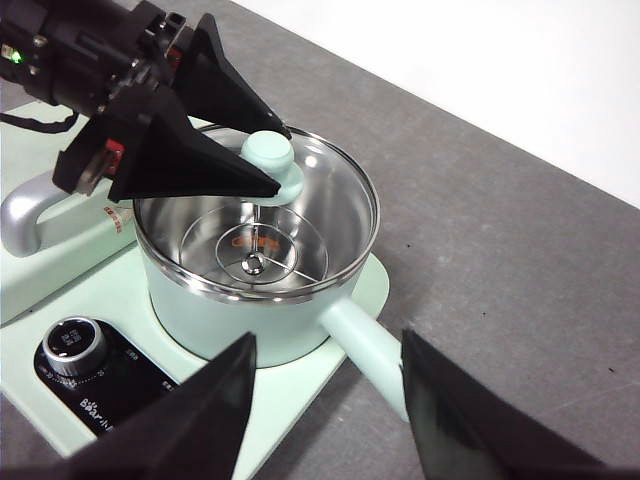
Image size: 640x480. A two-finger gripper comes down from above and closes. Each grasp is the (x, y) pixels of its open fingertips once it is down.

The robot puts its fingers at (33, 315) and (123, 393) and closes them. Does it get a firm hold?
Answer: Yes

